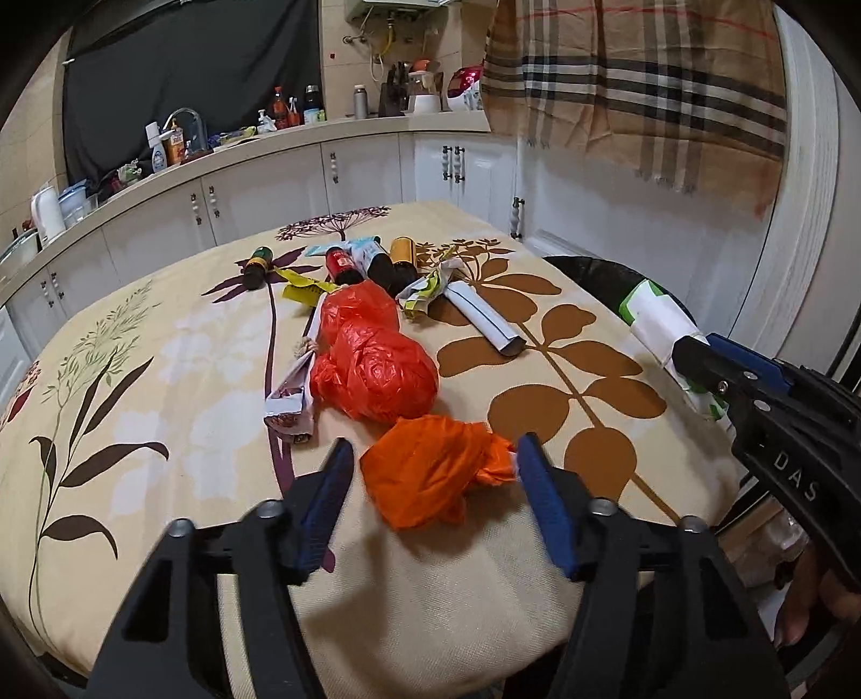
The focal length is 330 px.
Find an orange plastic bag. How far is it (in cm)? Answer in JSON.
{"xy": [420, 469], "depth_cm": 10.4}
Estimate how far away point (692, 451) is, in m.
0.131
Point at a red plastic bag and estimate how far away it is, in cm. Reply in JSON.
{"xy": [366, 301], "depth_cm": 16.4}
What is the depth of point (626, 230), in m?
0.502
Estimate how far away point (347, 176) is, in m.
1.027
